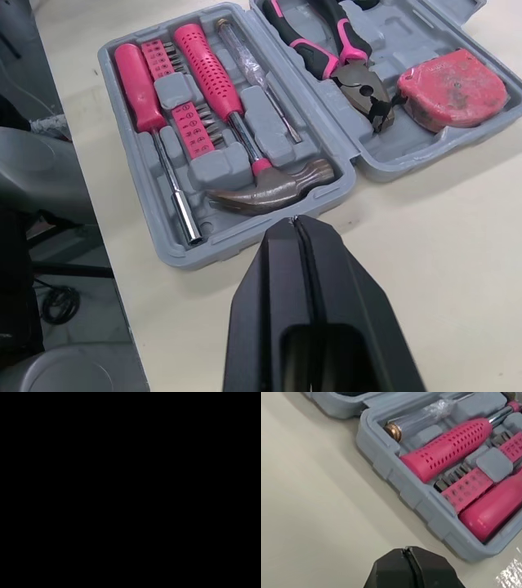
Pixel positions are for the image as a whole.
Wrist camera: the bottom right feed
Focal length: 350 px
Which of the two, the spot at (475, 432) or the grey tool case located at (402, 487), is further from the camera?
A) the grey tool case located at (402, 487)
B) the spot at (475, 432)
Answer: B
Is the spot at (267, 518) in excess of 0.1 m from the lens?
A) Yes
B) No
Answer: A
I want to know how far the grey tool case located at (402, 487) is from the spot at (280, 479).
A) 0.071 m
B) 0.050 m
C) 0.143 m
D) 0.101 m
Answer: A
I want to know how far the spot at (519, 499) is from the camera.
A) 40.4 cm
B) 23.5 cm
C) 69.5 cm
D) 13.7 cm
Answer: B
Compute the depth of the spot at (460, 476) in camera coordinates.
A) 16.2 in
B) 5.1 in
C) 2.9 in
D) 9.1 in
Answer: D
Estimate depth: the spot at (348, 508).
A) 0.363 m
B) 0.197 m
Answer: B
